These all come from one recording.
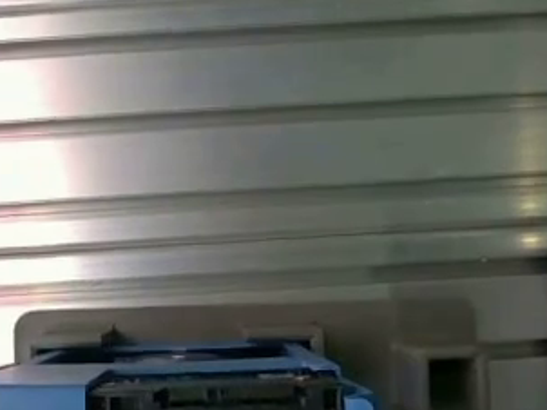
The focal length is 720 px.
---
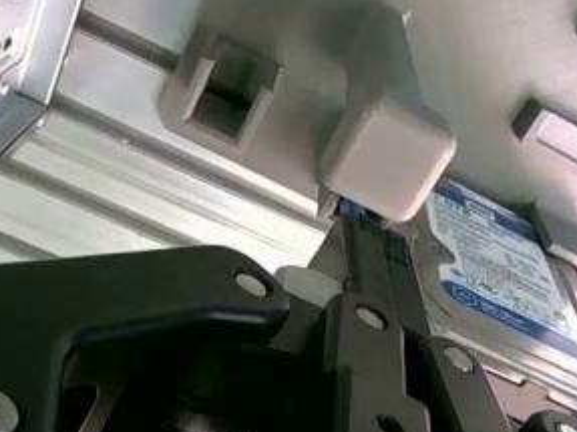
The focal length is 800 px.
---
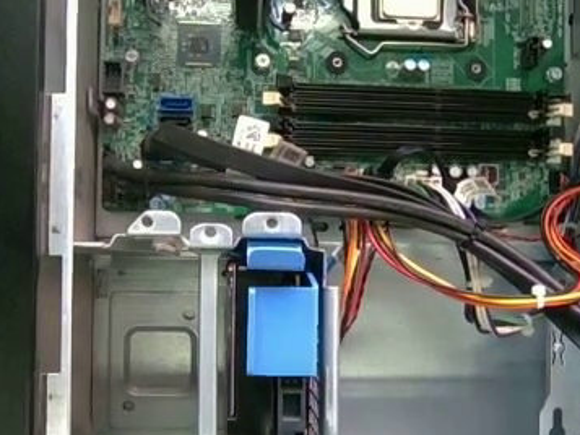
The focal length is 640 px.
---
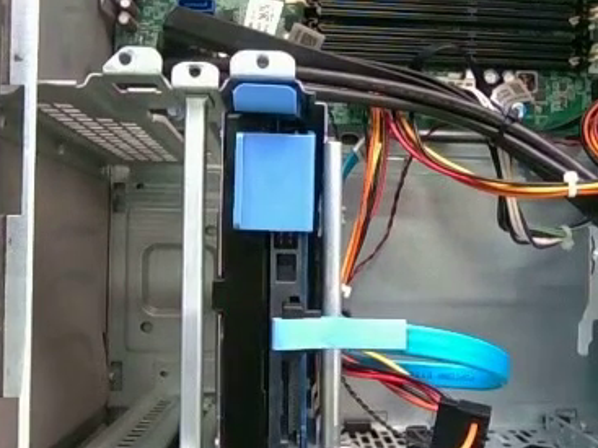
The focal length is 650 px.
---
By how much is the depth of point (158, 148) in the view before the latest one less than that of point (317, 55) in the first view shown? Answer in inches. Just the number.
2.9
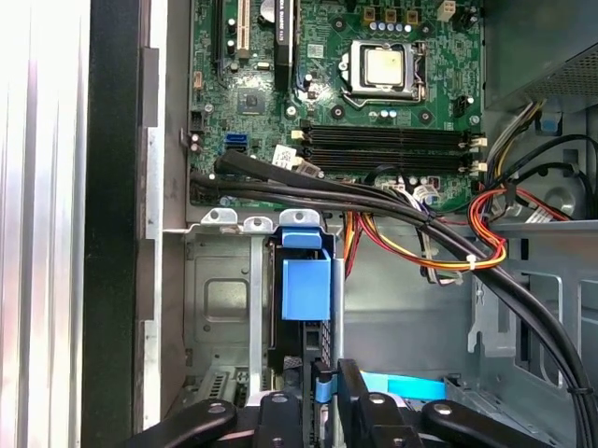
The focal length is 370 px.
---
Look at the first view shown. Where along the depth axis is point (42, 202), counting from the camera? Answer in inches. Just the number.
13.3
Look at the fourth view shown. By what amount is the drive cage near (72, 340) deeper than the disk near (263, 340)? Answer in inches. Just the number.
3.3
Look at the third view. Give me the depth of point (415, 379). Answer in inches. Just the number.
13.7
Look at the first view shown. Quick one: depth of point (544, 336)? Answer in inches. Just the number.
13.9
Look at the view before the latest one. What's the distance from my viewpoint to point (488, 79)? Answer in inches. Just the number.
12.1
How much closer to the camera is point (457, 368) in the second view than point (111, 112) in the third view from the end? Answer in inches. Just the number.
7.7
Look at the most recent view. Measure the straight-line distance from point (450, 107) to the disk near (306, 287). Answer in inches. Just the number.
9.4
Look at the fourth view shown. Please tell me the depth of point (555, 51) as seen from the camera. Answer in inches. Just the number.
12.4
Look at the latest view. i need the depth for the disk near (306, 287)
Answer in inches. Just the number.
6.3
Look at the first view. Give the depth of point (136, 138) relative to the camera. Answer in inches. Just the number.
13.6
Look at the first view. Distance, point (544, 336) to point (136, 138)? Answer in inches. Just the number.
8.5
